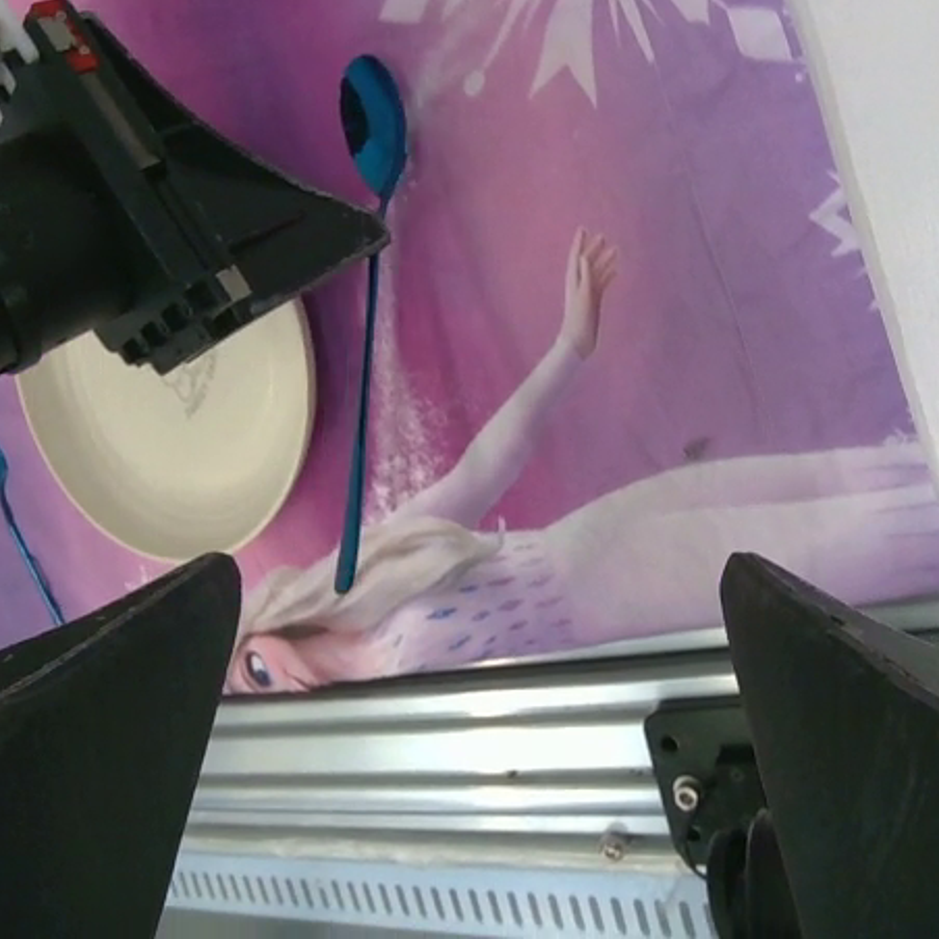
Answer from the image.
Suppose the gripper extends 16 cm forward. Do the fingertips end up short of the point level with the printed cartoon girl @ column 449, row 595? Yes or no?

no

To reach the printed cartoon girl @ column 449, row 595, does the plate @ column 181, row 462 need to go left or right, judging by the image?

right

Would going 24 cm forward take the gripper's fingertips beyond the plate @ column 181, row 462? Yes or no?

yes

